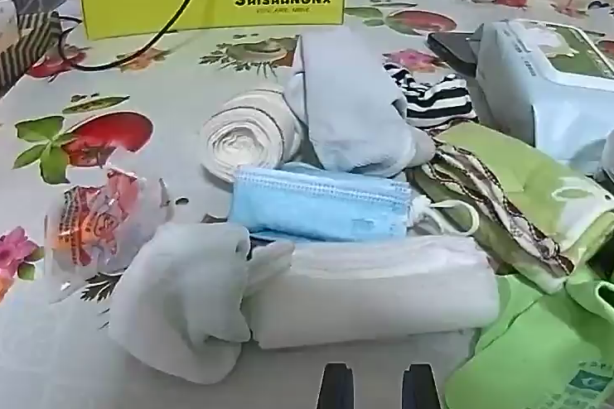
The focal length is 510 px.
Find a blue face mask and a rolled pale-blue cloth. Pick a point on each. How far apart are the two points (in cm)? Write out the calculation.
Blue face mask: at (318, 201), depth ≈ 23.5 cm
Rolled pale-blue cloth: at (350, 109), depth ≈ 23.9 cm
Difference across the image ≈ 4.7 cm
Depth difference = 23.9 - 23.5 = 0.4 cm
Total distance = sqrt(difference across the image^2 + depth difference^2) = sqrt(4.7^2 + 0.4^2) = 4.7 cm
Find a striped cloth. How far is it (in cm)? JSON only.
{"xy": [434, 93], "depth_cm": 27.8}
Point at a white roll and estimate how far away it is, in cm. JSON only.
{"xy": [244, 135], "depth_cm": 24.6}
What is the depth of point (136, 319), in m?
0.17
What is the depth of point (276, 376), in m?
0.20
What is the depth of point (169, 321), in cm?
17.7
